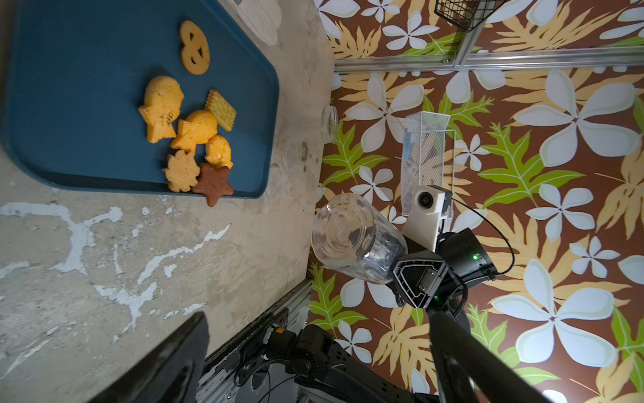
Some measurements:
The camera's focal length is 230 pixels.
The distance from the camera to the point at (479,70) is 0.694 metres.
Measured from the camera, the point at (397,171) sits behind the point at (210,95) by 0.466 metres.
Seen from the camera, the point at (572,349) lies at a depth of 0.587 metres.
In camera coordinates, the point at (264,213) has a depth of 0.459 metres.
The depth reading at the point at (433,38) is 0.640 metres.
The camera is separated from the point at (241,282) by 0.419 metres.
